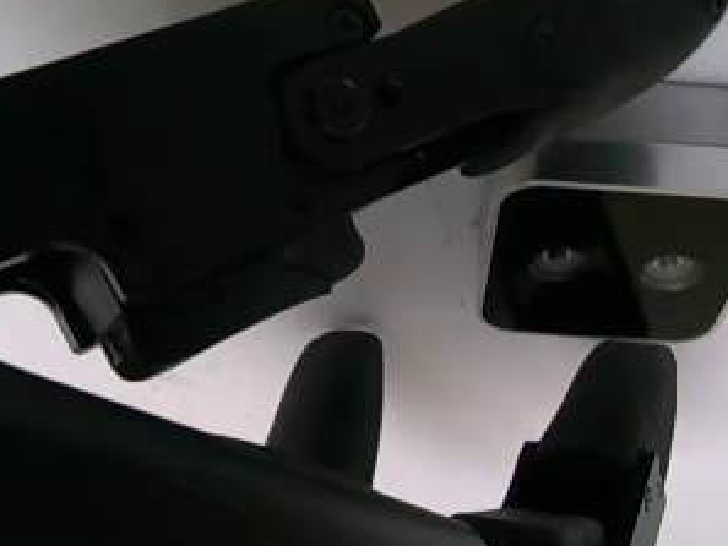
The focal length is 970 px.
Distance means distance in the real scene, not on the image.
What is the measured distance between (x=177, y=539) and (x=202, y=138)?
34 mm

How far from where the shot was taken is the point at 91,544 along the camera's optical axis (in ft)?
0.20

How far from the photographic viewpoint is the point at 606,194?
13.8cm

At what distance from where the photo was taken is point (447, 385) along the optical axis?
0.24 meters

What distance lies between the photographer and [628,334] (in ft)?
0.53

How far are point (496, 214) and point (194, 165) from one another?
0.07 m

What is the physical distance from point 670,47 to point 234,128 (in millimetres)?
56

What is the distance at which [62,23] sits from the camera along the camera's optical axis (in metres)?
0.16

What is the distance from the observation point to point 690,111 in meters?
0.14

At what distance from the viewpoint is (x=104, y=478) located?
62mm

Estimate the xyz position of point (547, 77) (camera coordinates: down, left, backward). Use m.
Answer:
(-0.020, -0.019, -0.100)

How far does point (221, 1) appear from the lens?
150mm

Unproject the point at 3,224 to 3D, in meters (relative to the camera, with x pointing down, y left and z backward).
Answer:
(-0.004, 0.027, -0.074)

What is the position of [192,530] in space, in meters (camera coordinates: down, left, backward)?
(0.017, 0.011, -0.065)

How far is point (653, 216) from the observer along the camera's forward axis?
140 mm

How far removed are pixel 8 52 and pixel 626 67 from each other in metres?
0.11

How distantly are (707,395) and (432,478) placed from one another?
92 millimetres
